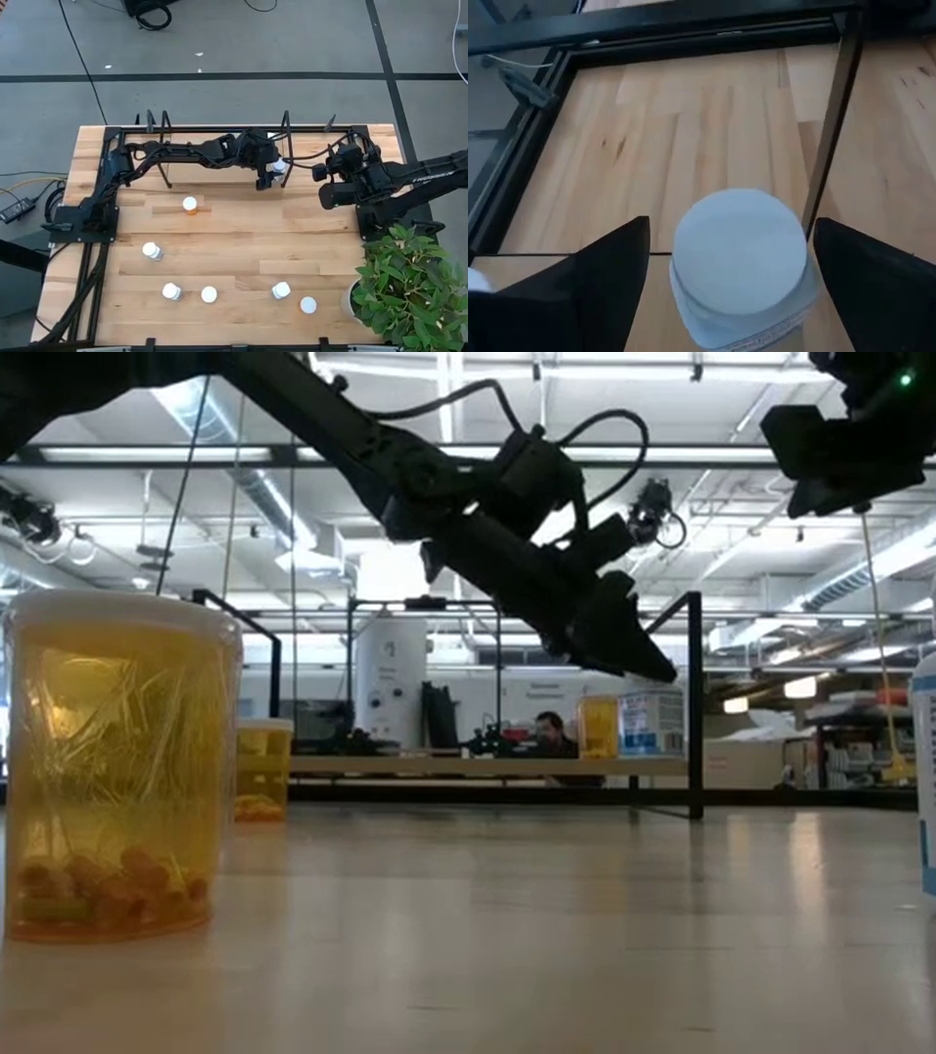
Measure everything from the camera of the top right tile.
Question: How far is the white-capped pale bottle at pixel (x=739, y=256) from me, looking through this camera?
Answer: about 3.2in

